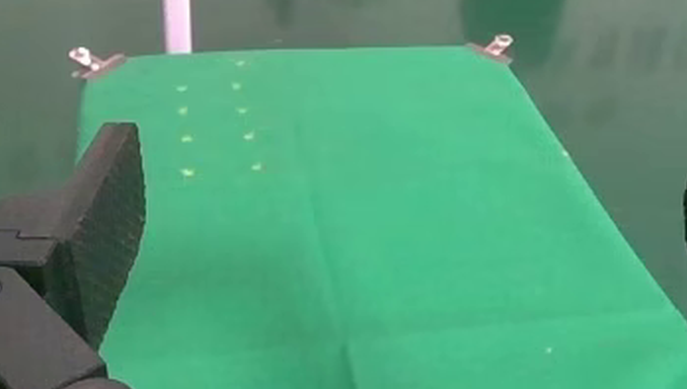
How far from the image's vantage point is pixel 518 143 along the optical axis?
1076 millimetres

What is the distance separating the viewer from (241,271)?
0.899 metres

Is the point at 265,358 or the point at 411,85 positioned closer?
the point at 265,358

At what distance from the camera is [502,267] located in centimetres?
90.4

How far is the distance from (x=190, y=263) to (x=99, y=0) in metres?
2.041

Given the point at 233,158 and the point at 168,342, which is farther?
the point at 233,158

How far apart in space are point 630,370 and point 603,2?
2.517m

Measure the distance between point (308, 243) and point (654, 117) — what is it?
184.6 centimetres

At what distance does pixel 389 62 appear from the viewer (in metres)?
1.234

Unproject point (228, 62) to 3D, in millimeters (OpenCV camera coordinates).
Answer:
(-167, -192, 1240)

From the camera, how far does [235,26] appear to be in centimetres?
294.1

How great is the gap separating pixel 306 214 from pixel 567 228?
0.288m

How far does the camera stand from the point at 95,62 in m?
1.237

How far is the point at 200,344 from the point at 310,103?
0.433 meters

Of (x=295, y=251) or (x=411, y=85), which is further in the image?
(x=411, y=85)

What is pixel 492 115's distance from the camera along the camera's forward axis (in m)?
1.124

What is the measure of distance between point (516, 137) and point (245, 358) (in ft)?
1.538

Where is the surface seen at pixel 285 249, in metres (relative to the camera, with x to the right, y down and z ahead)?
(-0.061, 0.057, 0.928)

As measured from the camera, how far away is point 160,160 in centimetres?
105.4

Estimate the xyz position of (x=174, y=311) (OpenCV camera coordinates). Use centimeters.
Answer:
(-16.3, 11.1, 85.6)

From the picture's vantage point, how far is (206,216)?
3.191ft
